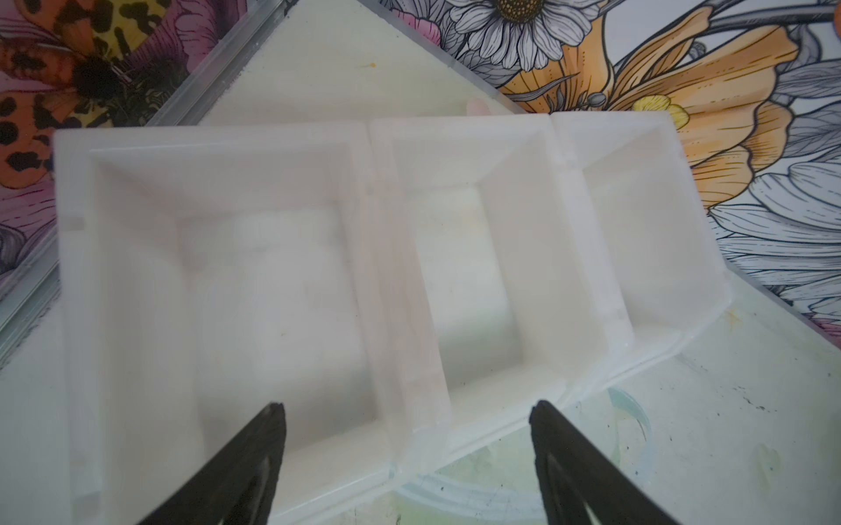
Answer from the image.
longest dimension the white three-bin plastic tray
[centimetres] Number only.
36.3

